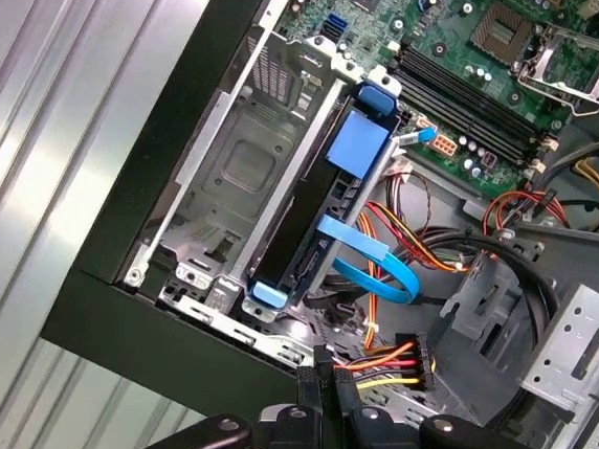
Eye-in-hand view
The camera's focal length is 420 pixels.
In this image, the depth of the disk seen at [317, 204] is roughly 19.9 centimetres.
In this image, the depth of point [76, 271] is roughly 17.4 centimetres.
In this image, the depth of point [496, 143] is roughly 33.2 centimetres.
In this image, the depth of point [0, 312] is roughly 34.3 centimetres.
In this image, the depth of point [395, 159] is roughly 34.2 centimetres.
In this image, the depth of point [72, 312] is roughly 17.6 centimetres.
